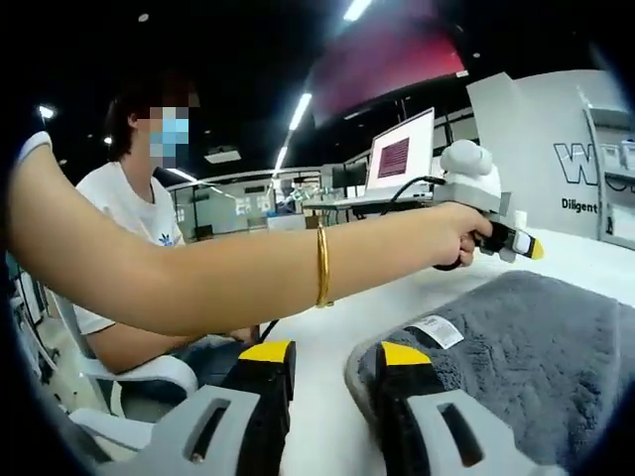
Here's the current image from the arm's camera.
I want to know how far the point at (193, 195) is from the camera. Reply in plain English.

I'd estimate 511.0 cm.

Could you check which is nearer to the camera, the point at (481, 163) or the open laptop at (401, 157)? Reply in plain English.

The point at (481, 163) is the nearer one.

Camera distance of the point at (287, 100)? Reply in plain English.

The depth is 275.9 cm.

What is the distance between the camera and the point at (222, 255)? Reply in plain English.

I'd say 13.3 cm.

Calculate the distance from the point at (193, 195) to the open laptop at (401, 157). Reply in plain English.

~629.7 cm

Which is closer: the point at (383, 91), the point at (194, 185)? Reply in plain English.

It looks like the point at (383, 91) is nearer.

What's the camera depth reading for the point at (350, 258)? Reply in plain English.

Approximately 15.0 cm.

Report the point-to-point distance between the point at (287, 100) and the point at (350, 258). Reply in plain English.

It comes to 362.1 cm.

